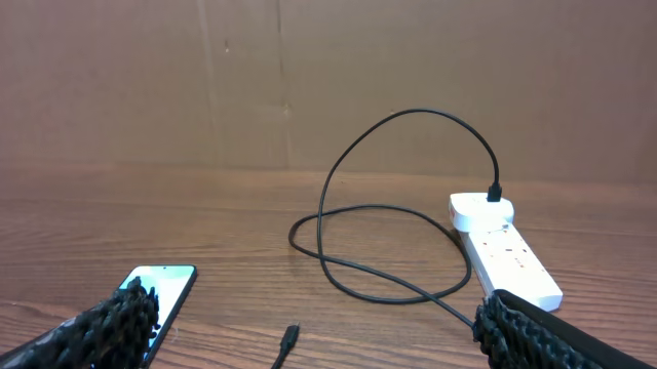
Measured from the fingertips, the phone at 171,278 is 32.4 cm away.
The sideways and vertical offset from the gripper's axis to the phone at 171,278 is 17.0 cm to the left and 17.4 cm down.
